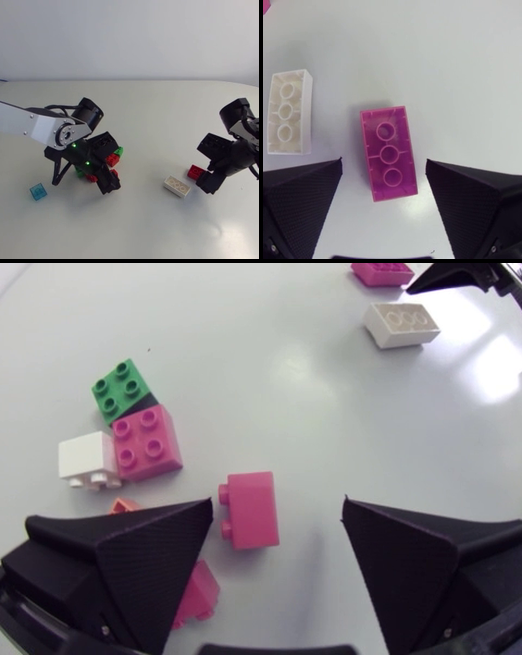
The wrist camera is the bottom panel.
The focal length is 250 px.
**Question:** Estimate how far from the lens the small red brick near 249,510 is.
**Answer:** Roughly 4.0 inches

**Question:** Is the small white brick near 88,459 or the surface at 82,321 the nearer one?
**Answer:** The small white brick near 88,459

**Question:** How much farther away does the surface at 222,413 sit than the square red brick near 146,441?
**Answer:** Roughly 1.0 inches

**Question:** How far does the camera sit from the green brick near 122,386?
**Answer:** Roughly 4.8 inches

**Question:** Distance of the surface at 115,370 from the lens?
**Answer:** Roughly 4.7 inches

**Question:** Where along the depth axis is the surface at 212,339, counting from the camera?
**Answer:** Roughly 6.0 inches

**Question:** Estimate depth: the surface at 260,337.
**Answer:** Roughly 6.0 inches

